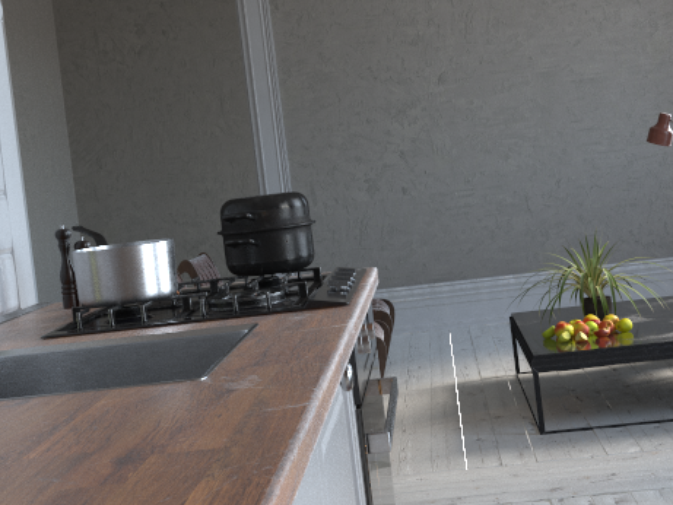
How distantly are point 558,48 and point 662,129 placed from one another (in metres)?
2.93

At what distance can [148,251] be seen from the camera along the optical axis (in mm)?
2145

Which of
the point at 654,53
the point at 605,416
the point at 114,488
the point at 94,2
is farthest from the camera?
the point at 94,2

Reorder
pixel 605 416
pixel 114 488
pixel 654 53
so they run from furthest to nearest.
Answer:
pixel 654 53
pixel 605 416
pixel 114 488

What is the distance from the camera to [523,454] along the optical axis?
4.57 metres

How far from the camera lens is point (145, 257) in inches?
84.4

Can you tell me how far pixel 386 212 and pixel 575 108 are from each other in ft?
4.30

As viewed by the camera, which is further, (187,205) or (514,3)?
(187,205)

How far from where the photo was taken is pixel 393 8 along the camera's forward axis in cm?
786

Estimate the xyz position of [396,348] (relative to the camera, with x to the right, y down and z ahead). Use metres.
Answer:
(0.34, 0.54, 7.43)

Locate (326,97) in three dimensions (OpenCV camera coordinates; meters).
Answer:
(-0.06, -0.96, 7.93)

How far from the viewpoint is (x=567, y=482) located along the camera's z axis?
4.12 m

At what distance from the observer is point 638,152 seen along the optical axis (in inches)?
308

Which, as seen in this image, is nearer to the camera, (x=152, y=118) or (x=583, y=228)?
(x=583, y=228)

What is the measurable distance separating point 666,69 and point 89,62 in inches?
188

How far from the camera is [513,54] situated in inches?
308

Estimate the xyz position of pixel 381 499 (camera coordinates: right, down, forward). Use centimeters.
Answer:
(8, 42, 225)

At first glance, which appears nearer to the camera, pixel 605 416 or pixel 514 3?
pixel 605 416

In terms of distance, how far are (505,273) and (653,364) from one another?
203 cm

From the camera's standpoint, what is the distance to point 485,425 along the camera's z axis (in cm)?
510

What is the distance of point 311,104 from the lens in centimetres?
794

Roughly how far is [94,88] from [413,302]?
3.81 meters

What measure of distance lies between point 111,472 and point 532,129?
703 cm
